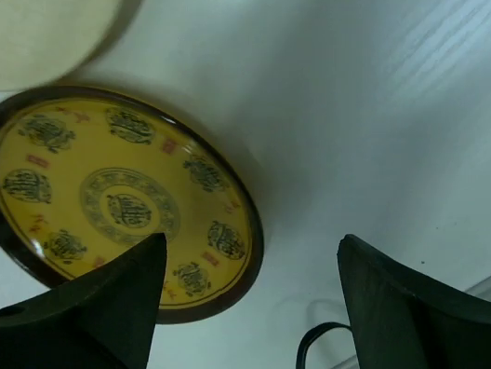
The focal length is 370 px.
Operator: Would you need to slide right to line up with the yellow-brown patterned plate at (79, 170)?
Robot: No
Operator: Would moving the gripper 110 millimetres in its pointing direction leave it still before the yellow-brown patterned plate?
Robot: No
